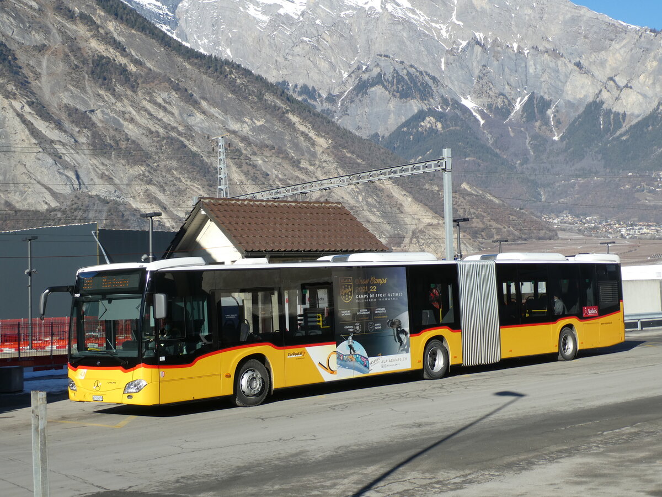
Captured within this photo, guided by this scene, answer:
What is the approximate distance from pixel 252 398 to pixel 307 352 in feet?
5.11

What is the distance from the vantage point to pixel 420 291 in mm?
19016

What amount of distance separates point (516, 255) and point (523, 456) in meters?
11.9

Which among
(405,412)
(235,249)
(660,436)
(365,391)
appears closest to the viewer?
(660,436)

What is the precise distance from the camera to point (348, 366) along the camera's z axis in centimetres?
1728

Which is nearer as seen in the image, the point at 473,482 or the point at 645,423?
the point at 473,482

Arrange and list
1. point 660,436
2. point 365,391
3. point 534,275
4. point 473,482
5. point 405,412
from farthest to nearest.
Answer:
point 534,275 → point 365,391 → point 405,412 → point 660,436 → point 473,482

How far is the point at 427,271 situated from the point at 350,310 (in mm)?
2683

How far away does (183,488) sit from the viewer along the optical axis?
898cm

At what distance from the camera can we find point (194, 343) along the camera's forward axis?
48.4 feet

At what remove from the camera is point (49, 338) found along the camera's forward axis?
107 ft

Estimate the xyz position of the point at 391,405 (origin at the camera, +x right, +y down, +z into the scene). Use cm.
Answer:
(109, 284, 1494)

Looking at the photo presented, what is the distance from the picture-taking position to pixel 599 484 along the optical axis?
870 cm

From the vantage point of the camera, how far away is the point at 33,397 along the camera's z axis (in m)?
6.07

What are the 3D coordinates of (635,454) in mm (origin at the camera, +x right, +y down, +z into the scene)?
(3729, 2514, 10102)

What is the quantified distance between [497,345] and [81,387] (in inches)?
407

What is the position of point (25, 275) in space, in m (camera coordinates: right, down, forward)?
(-23.30, 2.04, 63.00)

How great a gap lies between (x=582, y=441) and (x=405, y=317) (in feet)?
25.7

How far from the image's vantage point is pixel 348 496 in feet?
27.7

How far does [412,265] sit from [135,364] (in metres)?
7.28

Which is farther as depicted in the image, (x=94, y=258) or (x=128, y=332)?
(x=94, y=258)

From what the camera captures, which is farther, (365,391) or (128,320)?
(365,391)

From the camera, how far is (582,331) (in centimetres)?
2306
